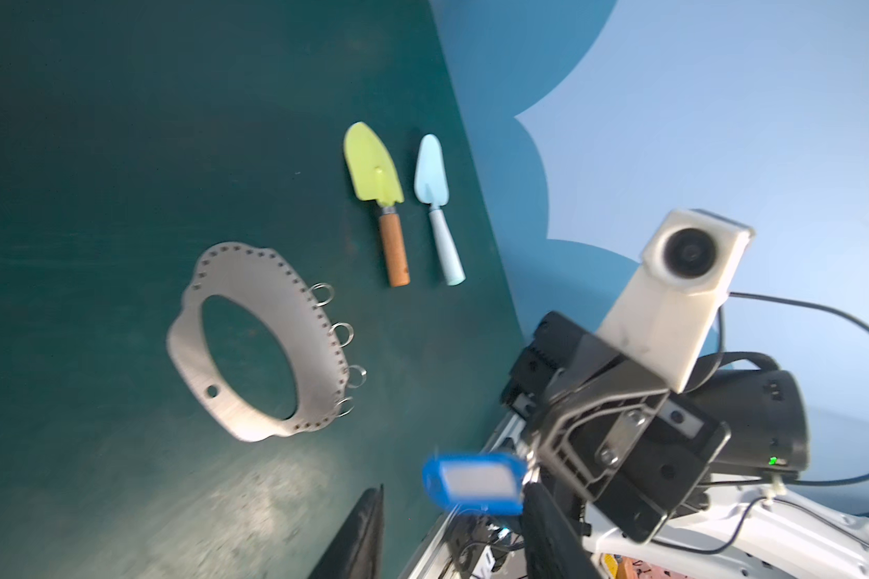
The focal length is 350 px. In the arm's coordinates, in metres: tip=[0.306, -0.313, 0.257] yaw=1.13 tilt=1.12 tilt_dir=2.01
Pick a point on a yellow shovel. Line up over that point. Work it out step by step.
Yellow shovel: at (368, 159)
Going straight down, the gripper lands at: (161, 455)
Offset right in the image ≈ 0.134 m
Offset up in the image ≈ 0.290 m
Image right, in the arm's axes = (cos(yaw), sin(yaw)) = (cos(1.13), sin(1.13)) = (0.427, 0.904)
Image up, in the arm's axes = (-sin(yaw), cos(yaw)) = (-0.904, 0.427)
Move = offset right × image right + offset up × image up = 0.134 × (0.427, 0.904) + 0.290 × (-0.904, 0.427) = (-0.205, 0.245) m
New position = tip + move = (0.306, -0.313) + (-0.205, 0.245) = (0.101, -0.068) m
Length of the move = √((-0.205)² + 0.245²) = 0.319 m
Lined up already (within 0.02 m)? 0.319 ≥ 0.02, so no
